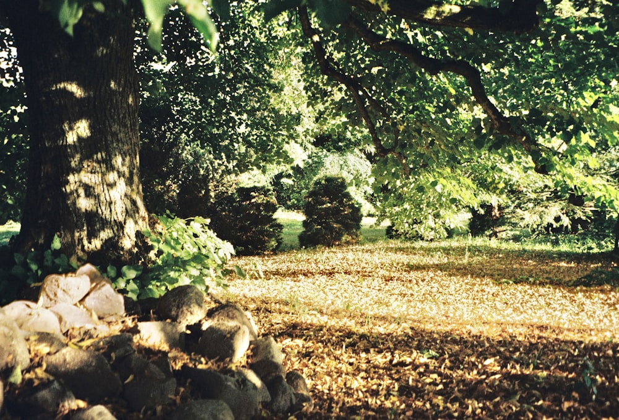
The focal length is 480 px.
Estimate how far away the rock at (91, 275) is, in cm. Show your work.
Edge pixels: (81, 266), (110, 284)
Physical span ≈ 24.4 cm
Apparent span = √((110 - 81)² + (284 - 266)²) = 34 px
Depth = focal length · physical span / apparent span = 480 · 24.4 / 34 = 344.5 cm
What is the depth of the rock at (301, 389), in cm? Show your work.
Edge pixels: (294, 370), (304, 412)
Physical span ≈ 30.6 cm
Apparent span = √((304 - 294)² + (412 - 370)²) = 43 px
Depth = focal length · physical span / apparent span = 480 · 30.6 / 43 = 341.6 cm
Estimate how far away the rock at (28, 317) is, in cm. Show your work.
Edge pixels: (4, 314), (58, 319)
Physical span ≈ 31.9 cm
Apparent span = √((58 - 4)² + (319 - 314)²) = 54 px
Depth = focal length · physical span / apparent span = 480 · 31.9 / 54 = 283.6 cm
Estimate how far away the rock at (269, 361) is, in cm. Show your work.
Edge pixels: (267, 336), (267, 380)
Physical span ≈ 32.1 cm
Apparent span = 380 - 336 = 44 px
Depth = focal length · physical span / apparent span = 480 · 32.1 / 44 = 350.2 cm
